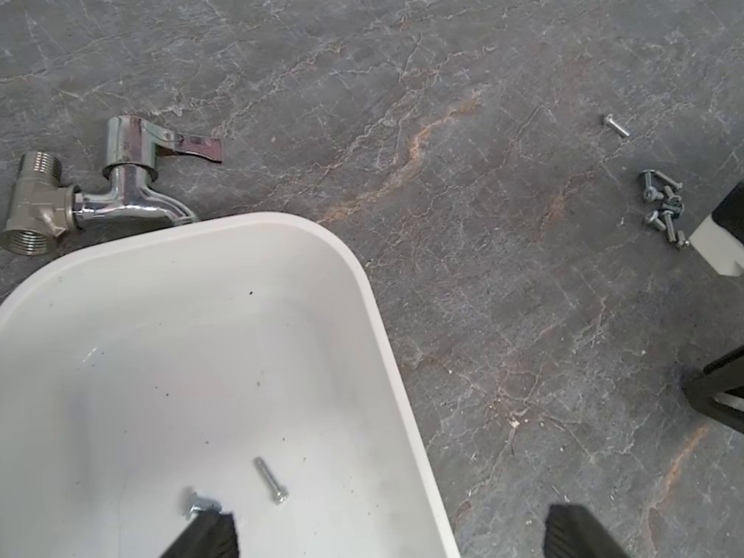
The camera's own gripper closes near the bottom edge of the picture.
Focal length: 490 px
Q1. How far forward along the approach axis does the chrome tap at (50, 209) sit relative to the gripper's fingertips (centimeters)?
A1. about 18 cm

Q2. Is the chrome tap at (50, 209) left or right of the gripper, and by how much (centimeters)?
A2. 18 cm left

